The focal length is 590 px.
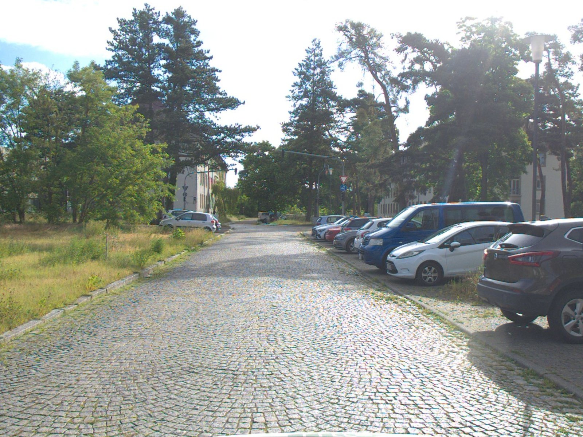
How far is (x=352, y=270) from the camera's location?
17.9m

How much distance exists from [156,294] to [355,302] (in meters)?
3.87

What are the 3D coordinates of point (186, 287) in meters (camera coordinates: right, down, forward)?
(-2.25, 1.41, 12.70)

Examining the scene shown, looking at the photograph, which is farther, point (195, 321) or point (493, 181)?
point (493, 181)

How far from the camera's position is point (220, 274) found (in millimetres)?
15168

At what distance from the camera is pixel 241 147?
58.4 meters

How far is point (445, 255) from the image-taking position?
14.1m

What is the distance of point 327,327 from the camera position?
313 inches

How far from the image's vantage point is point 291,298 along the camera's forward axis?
10.9 meters

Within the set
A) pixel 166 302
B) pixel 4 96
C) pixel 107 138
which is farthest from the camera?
pixel 107 138

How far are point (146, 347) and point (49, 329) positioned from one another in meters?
2.09

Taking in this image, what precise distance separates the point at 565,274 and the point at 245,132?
53.6m

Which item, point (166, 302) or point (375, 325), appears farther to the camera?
point (166, 302)

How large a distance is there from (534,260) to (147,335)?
5.09 metres

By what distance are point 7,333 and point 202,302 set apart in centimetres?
332

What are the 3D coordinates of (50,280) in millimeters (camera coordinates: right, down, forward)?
(-4991, 1231, 12285)

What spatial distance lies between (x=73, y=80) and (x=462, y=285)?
103 feet

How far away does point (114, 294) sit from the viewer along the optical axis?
11865 millimetres

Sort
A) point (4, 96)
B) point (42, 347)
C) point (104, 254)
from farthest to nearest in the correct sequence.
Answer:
point (4, 96), point (104, 254), point (42, 347)

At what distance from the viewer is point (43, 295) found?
1002 centimetres

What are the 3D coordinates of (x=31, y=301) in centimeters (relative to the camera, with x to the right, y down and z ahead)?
(-408, 124, 931)

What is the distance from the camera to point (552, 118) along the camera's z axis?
250 ft
